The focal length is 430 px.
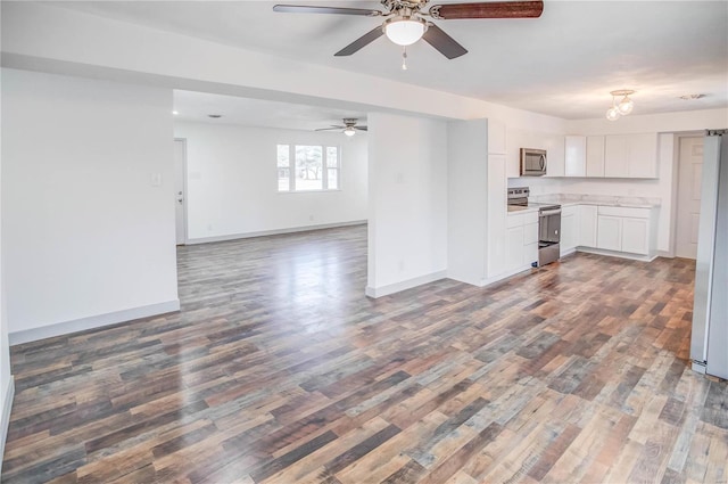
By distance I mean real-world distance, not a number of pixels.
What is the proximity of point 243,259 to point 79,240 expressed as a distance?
3.41m

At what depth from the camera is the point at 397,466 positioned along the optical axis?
6.93 ft

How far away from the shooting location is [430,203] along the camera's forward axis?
5570 mm

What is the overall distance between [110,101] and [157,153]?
0.57m

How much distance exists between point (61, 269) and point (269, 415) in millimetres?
2509

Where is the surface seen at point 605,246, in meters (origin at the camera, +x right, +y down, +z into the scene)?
(4.04, 0.08, 7.15)

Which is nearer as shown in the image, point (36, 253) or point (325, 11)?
point (325, 11)

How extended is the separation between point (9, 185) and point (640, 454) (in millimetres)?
4743

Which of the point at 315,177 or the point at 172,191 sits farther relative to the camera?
the point at 315,177

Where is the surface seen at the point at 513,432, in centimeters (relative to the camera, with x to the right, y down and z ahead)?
(83, 106, 239)

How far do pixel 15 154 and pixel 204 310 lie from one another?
2097 mm

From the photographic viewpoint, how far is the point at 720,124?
20.4ft

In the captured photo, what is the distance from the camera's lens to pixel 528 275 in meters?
5.96

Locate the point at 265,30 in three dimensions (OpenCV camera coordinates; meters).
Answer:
(-0.68, -1.46, 2.95)

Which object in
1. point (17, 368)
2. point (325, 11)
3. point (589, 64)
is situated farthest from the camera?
point (589, 64)

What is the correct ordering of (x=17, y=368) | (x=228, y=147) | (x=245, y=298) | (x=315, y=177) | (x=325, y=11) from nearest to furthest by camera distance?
1. (x=325, y=11)
2. (x=17, y=368)
3. (x=245, y=298)
4. (x=228, y=147)
5. (x=315, y=177)

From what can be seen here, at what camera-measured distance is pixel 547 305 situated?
461 cm

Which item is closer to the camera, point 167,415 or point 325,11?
point 325,11

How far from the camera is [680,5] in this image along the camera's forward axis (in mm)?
2512

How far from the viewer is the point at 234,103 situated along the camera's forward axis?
6.14 meters

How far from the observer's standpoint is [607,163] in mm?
7254

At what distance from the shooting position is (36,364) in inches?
126

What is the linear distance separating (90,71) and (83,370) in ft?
7.00
